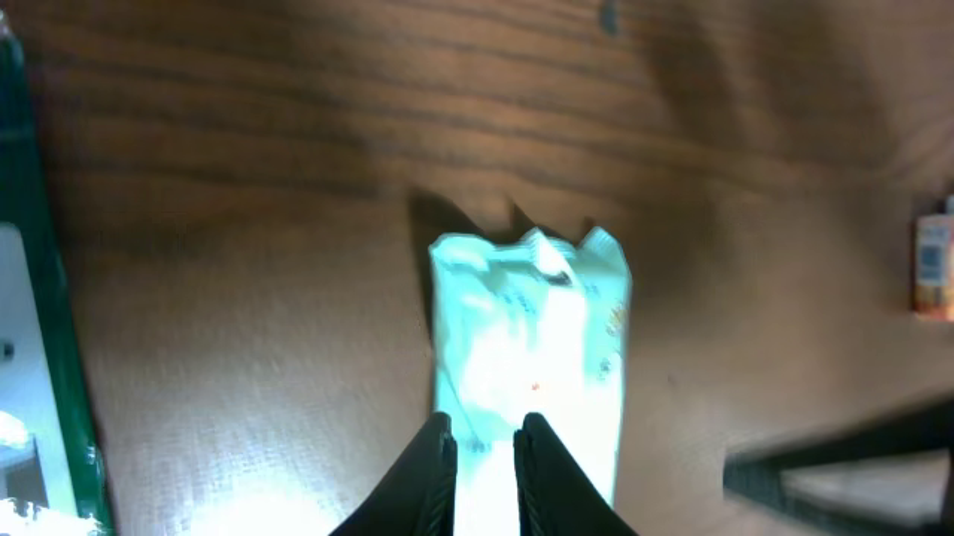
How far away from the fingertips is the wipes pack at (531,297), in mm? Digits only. 64
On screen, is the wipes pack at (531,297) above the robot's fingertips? yes
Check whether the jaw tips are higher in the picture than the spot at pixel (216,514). yes
